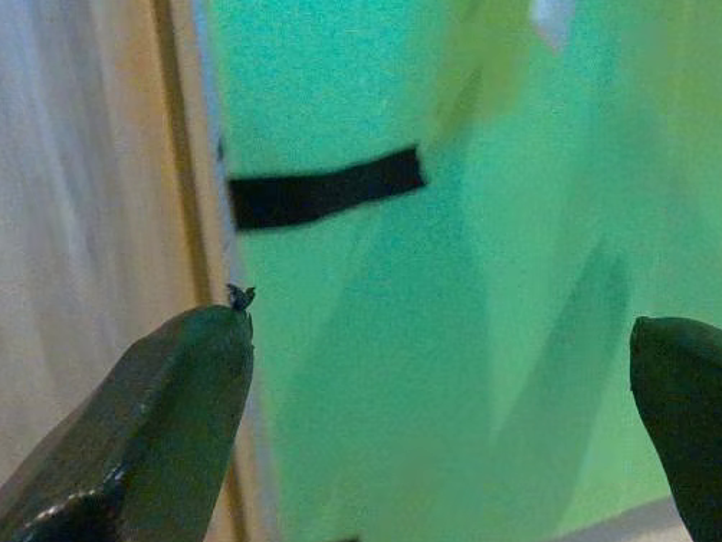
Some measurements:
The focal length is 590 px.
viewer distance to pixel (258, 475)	217 millimetres
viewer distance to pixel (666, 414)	87 millimetres
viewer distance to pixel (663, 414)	88 millimetres
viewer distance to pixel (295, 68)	173 millimetres
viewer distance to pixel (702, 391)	77 millimetres
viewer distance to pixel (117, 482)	60 millimetres
